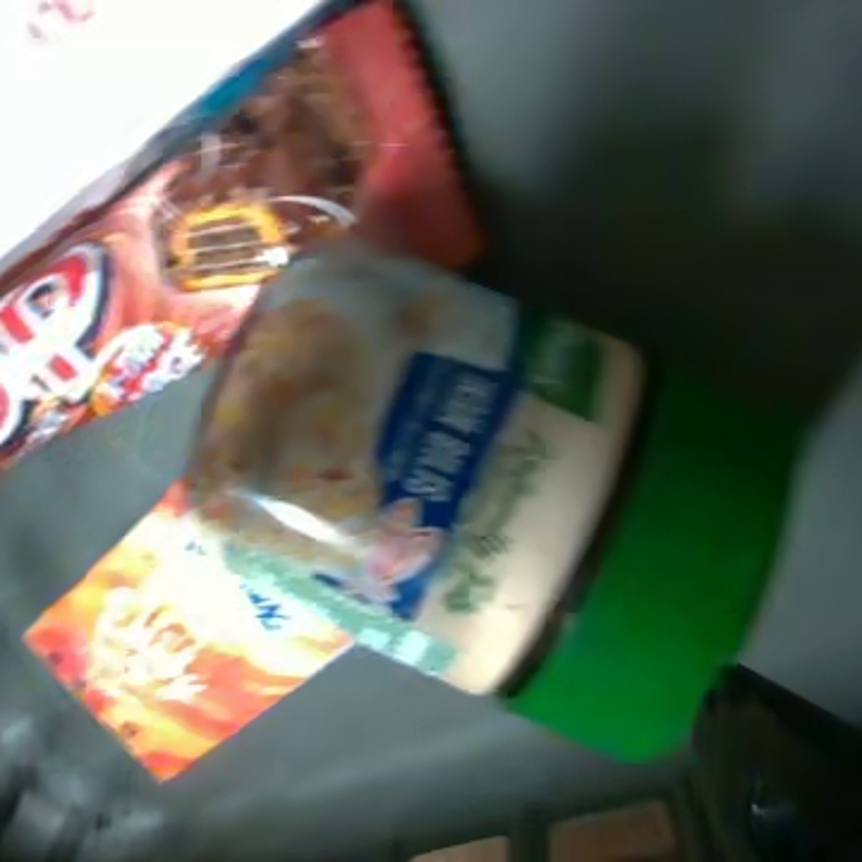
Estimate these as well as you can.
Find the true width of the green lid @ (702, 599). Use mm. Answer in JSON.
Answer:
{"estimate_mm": 22}
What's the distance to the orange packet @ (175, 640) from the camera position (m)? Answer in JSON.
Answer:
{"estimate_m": 0.175}
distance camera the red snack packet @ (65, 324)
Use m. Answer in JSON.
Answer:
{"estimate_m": 0.174}
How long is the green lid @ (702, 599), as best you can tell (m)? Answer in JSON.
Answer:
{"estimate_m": 0.055}
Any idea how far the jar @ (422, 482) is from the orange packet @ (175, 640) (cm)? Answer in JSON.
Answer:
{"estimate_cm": 9.3}
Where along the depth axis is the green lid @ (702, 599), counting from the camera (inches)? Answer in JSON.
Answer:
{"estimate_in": 4.1}
